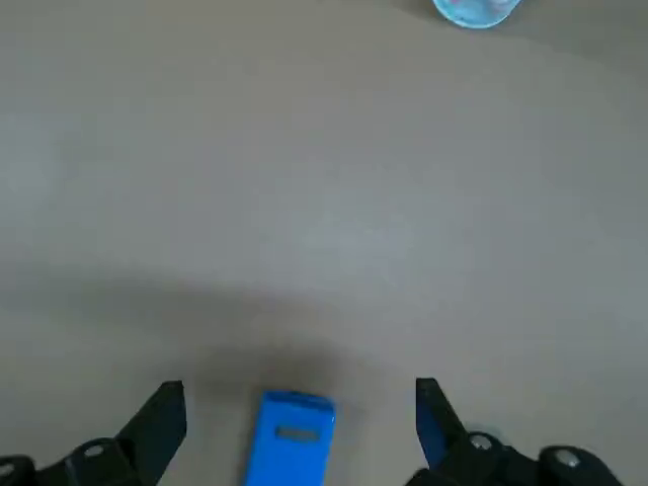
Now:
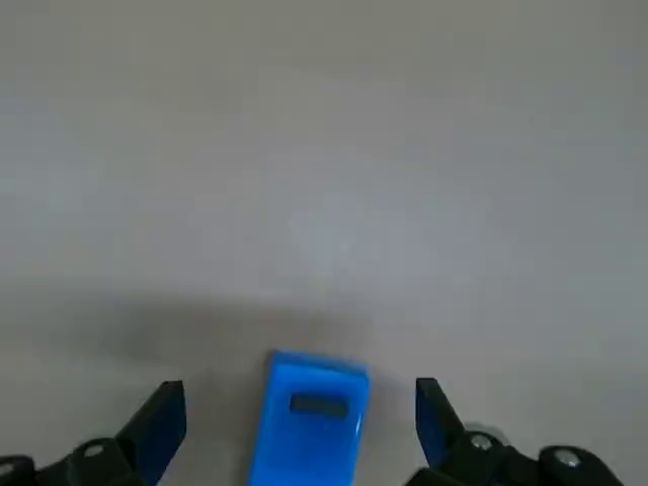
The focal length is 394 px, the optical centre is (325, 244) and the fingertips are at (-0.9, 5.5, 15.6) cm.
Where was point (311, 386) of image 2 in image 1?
[291, 419]
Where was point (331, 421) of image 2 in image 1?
[306, 445]
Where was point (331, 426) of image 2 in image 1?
[306, 449]
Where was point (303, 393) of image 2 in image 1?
[285, 424]
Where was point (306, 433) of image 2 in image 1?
[287, 453]
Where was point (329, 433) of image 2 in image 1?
[304, 454]
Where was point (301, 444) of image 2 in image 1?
[283, 462]
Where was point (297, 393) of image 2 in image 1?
[280, 424]
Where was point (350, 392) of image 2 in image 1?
[321, 423]
